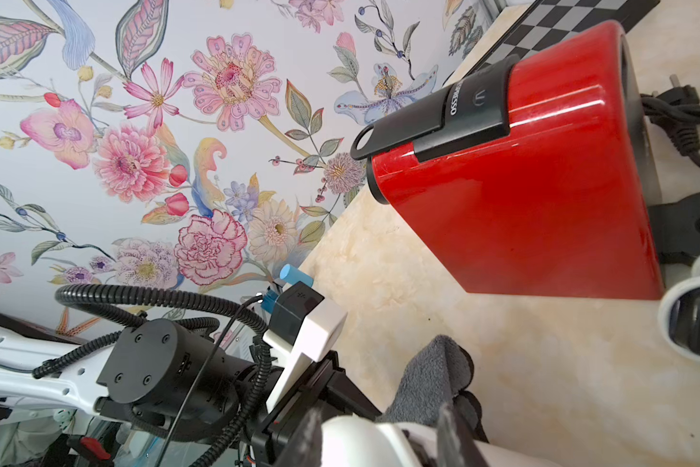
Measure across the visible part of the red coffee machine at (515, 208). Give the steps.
True size ≈ 20.0 cm
Endpoints: (481, 71), (538, 295)
Size in the image = sqrt((538 - 481)^2 + (295 - 71)^2) = 231 px
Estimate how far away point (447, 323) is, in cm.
38.5
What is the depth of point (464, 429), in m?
0.085
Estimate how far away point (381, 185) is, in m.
0.284
